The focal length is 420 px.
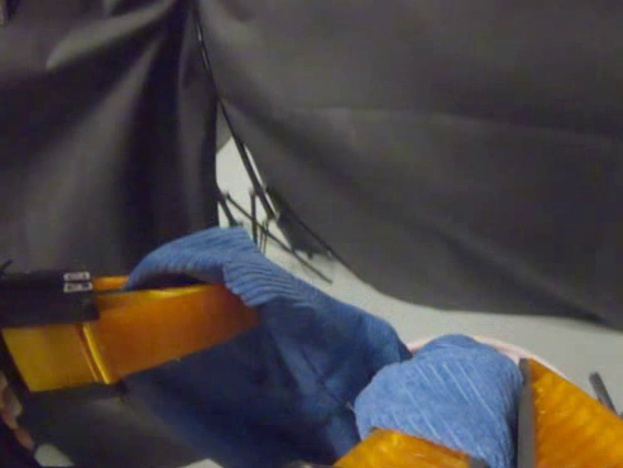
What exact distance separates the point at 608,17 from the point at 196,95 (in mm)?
789

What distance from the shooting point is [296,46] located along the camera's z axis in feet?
2.106

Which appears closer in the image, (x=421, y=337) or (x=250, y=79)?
(x=250, y=79)

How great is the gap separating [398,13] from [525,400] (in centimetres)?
58.0

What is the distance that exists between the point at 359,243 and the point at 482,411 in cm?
87.8

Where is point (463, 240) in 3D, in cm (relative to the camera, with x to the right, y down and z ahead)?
(30.4, 1.8, 77.2)

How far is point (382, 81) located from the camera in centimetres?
59.8

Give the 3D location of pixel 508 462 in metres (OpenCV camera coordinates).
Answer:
(0.040, 0.067, 0.078)

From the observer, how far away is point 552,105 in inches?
18.25

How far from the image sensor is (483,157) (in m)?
0.599

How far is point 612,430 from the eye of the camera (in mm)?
72

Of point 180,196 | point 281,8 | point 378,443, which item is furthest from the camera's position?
point 180,196

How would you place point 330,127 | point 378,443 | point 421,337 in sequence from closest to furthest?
point 378,443 → point 330,127 → point 421,337

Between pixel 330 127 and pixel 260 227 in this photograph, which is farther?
pixel 260 227

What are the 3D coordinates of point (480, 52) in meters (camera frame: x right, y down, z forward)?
(0.214, -0.288, 0.471)

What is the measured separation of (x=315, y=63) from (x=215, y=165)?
43.8 cm

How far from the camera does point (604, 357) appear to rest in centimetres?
78.7

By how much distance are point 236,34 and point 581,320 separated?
3.721 feet

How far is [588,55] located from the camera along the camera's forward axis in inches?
14.96

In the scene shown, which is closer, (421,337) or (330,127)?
(330,127)

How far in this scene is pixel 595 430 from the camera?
75mm

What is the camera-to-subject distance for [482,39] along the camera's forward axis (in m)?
0.456

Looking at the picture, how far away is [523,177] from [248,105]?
0.573 metres
